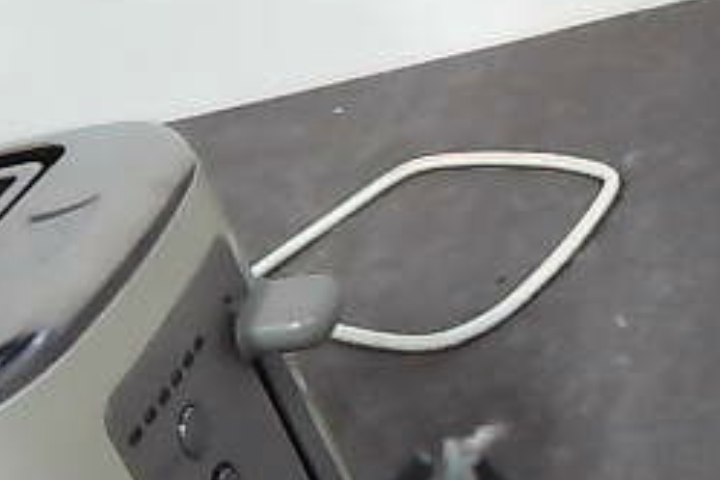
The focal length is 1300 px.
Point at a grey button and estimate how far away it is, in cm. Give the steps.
Location: (281, 310)
Endpoints: (236, 320), (336, 309)
Size in the image = √((336 − 236)² + (320 − 309)²) = 101 px
Physical size ≈ 2.9 cm
Depth = focal length × physical size ÷ size in the image = 1300 × 2.9 ÷ 101 = 37.3 cm
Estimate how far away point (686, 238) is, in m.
0.58
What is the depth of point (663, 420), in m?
0.48
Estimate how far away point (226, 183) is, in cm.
79.0
